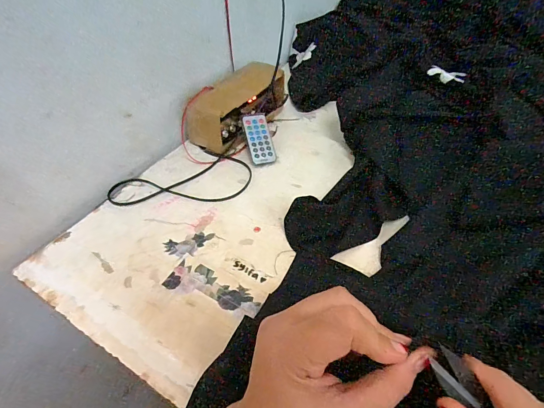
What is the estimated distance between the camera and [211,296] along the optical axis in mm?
369

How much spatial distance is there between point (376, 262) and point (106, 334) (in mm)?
309

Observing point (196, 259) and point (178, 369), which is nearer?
point (178, 369)

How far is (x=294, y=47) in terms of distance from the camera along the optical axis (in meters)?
0.732

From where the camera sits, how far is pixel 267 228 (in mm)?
436

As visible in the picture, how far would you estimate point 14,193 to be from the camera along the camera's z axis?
381mm

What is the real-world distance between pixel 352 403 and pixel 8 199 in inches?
16.36

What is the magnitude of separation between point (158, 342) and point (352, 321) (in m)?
0.251

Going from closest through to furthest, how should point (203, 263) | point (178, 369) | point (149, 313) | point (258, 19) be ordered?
point (178, 369)
point (149, 313)
point (203, 263)
point (258, 19)

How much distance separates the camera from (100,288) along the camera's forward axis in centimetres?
37.5

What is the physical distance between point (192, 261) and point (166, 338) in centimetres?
9.3

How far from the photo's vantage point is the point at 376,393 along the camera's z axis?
0.562ft

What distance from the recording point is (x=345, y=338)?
157mm

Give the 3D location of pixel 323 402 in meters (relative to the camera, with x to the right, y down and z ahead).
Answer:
(0.027, 0.104, 0.172)

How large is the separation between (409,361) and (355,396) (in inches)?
1.34

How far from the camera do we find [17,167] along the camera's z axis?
1.220 feet

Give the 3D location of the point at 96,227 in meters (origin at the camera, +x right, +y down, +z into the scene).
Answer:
(-0.231, 0.030, 0.433)

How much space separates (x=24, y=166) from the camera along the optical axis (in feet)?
1.236

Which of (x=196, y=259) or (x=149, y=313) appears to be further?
(x=196, y=259)

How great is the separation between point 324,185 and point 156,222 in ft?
0.793

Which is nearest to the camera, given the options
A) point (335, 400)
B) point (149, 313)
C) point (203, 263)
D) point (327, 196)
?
point (335, 400)

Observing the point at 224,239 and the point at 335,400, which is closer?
the point at 335,400

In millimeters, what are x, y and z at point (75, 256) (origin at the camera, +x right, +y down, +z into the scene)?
(-240, 64, 402)
